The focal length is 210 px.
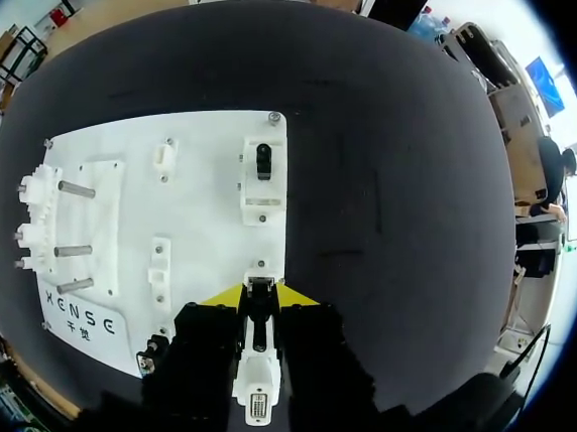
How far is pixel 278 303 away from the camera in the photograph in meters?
0.092

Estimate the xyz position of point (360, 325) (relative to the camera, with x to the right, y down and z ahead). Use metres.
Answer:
(0.067, 0.100, 0.168)

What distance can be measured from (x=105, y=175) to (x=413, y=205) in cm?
28.4

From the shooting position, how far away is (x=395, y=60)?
20.1 cm

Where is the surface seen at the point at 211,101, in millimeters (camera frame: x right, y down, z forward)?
(-67, -104, 163)

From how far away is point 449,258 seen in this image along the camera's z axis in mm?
189

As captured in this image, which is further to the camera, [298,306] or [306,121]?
[306,121]

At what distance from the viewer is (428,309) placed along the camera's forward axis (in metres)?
0.181

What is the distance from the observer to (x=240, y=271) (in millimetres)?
148

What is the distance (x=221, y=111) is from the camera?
155mm

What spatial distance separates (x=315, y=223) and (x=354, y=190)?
45mm

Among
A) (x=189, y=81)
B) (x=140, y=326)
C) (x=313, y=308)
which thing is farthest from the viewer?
(x=189, y=81)

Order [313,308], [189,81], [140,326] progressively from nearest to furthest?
[313,308] < [140,326] < [189,81]

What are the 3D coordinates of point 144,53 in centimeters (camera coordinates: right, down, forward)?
(-16.7, -19.6, 15.5)

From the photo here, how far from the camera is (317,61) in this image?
18.2 centimetres

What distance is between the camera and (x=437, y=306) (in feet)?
0.601

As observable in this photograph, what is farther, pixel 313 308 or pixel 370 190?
pixel 370 190

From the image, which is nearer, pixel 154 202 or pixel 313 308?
pixel 313 308

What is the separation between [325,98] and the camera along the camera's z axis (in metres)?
0.179

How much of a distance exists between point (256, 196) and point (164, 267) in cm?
8.8

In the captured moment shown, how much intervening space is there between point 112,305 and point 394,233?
26.4 cm

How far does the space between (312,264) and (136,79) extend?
26.2cm

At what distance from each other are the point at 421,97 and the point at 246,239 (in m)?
0.265
